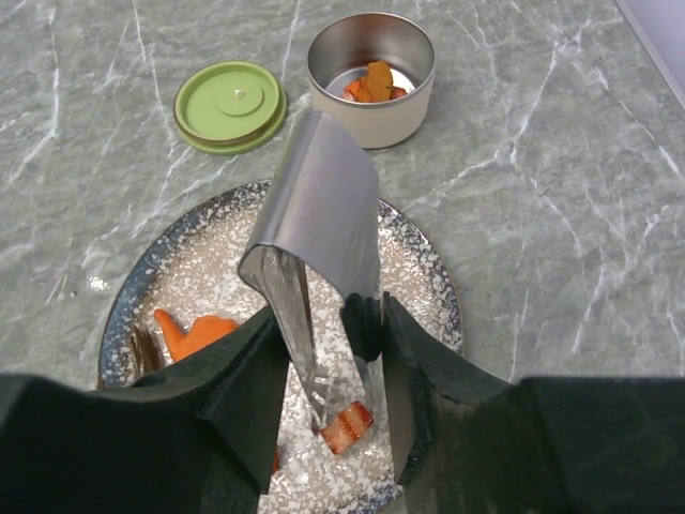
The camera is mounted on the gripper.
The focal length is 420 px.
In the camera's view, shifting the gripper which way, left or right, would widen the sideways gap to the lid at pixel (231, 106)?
right
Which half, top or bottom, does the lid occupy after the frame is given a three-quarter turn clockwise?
bottom
